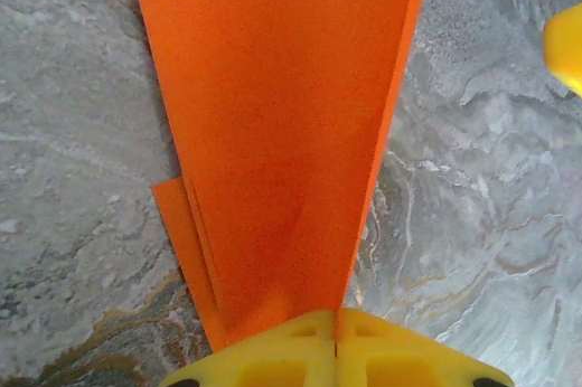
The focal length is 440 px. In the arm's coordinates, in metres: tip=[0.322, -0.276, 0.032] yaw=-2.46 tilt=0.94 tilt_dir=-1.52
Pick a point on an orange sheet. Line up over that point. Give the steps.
Orange sheet: pixel (280, 6)
Spot straight below the gripper: (290, 329)
Gap right in the image ≈ -0.012 m
Gap up in the image ≈ 0.078 m
Image right, in the arm's axes = (cos(yaw), sin(yaw)) = (cos(-2.46), sin(-2.46)) = (-0.777, -0.630)
Image up, in the arm's axes = (-sin(yaw), cos(yaw)) = (0.630, -0.777)
Move = gap right × image right + gap up × image up = -0.012 × (-0.777, -0.630) + 0.078 × (0.630, -0.777) = (0.058, -0.053) m
Goal = tip + move = (0.322, -0.276) + (0.058, -0.053) = (0.380, -0.329) m
Distance to move = √(0.058² + (-0.053)²) = 0.079 m
Lined up before moving (within 0.02 m)? 0.079 ≥ 0.02, so no
